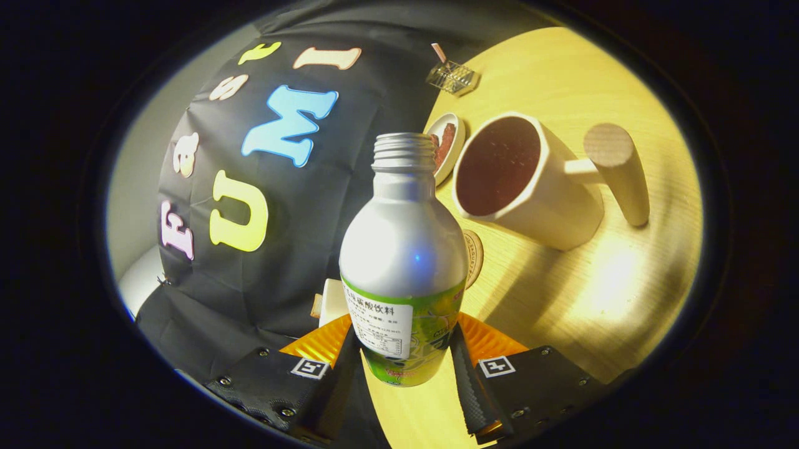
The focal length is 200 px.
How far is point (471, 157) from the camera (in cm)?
14.4
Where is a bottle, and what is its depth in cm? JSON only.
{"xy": [403, 262], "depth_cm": 7.5}
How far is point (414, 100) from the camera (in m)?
0.58
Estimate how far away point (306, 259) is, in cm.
65.7
